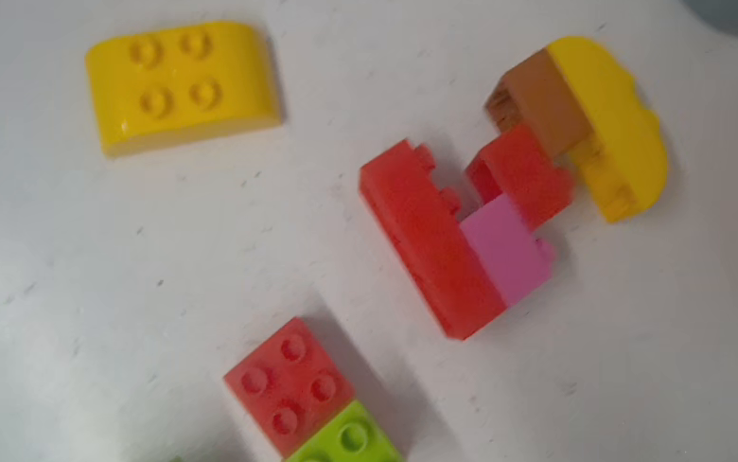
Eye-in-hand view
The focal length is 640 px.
What's the extra depth of the point at [586, 18] beyond the point at [437, 255]? Use a full sentence.
Compared with the point at [437, 255], the point at [586, 18] is farther from the lens by 2.0 inches.
Can you tell how far the point at [514, 261] is from the camera? Use a full sentence.
The distance from the camera to the point at [514, 261] is 8.5 inches.
From this vantage point, how far off is the point at [494, 157]? Use a full sentence.
The camera's distance to the point at [494, 157] comes out to 8.6 inches.
What's the depth to the point at [272, 155]? Use a full sentence.
The point at [272, 155] appears at a camera distance of 9.6 inches.
